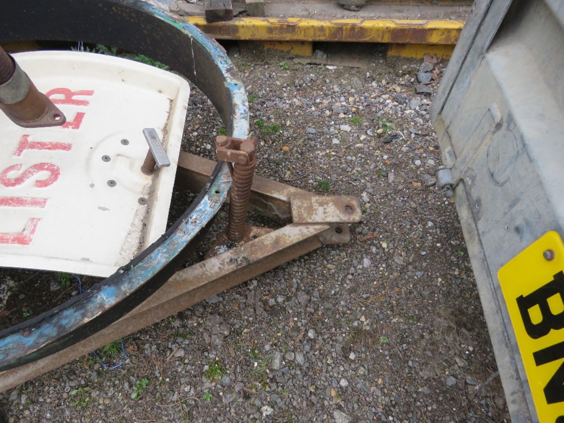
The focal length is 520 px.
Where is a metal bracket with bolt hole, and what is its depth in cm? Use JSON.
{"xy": [154, 152], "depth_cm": 120.0}
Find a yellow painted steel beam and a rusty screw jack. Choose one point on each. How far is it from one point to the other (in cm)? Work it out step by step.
Yellow painted steel beam: at (334, 30), depth ~ 178.0 cm
Rusty screw jack: at (239, 180), depth ~ 108.8 cm
Difference across the image ~ 62.3 cm
Depth difference = 178.0 - 108.8 = 69.2 cm
Straight-line distance = sqrt(difference across the image**2 + depth difference**2) = sqrt(62.3**2 + 69.2**2) = 93.1 cm
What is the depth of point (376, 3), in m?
1.92
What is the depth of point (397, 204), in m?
1.53
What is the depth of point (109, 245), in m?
1.17
